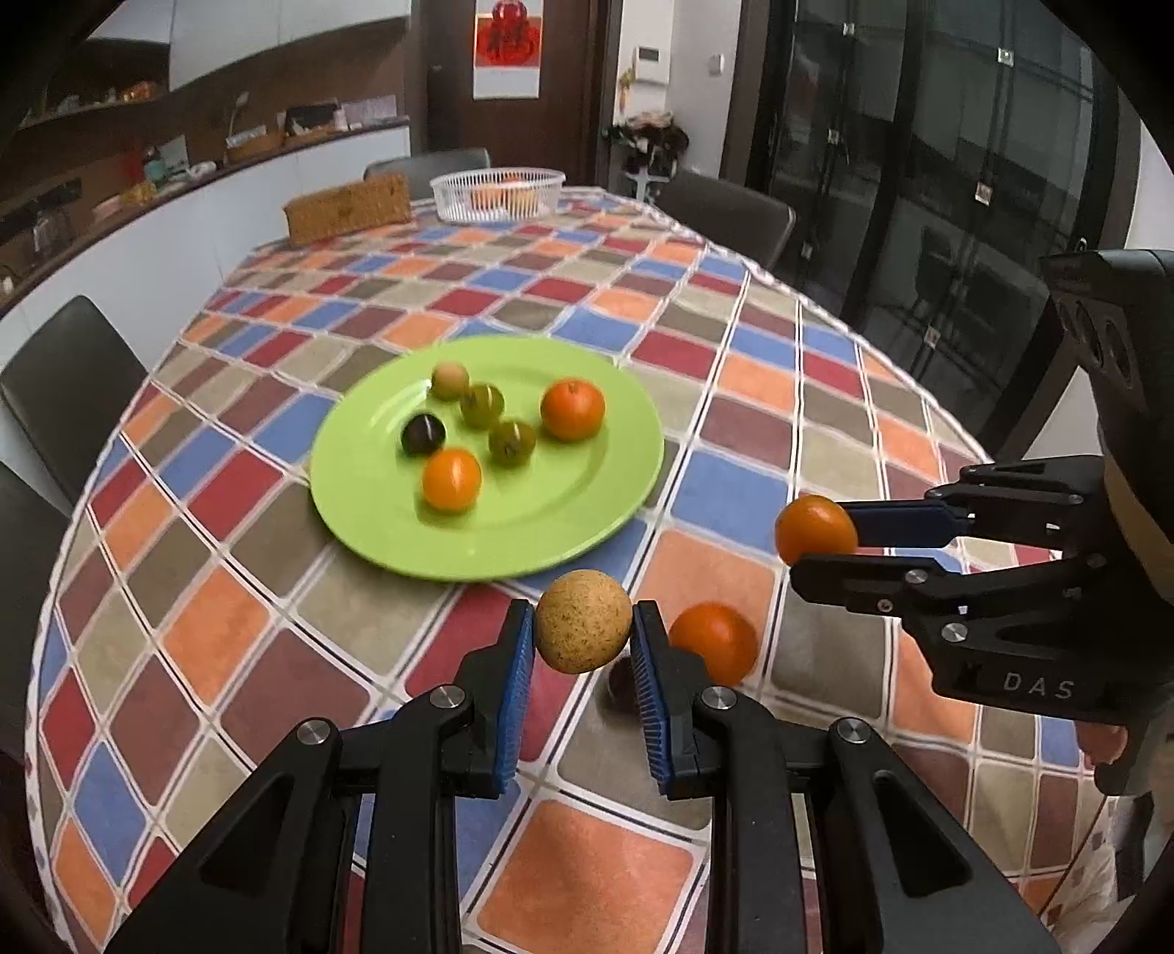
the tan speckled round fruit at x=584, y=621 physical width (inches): 1.0
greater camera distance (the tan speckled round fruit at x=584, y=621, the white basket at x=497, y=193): white basket
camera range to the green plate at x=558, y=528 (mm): 224
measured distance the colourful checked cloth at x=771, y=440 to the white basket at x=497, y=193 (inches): 24.9
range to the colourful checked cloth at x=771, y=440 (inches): 12.1
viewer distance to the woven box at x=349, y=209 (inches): 25.5
